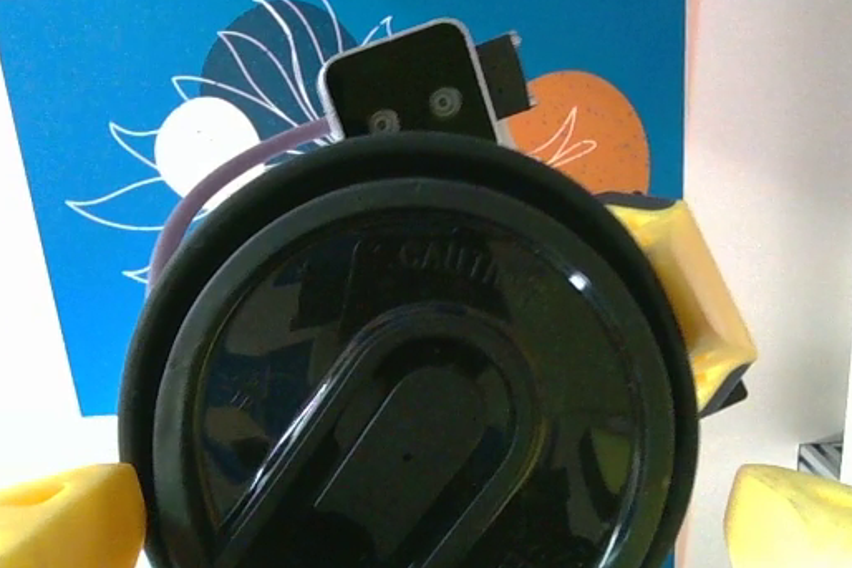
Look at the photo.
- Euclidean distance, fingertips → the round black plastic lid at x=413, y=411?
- 0.019 m
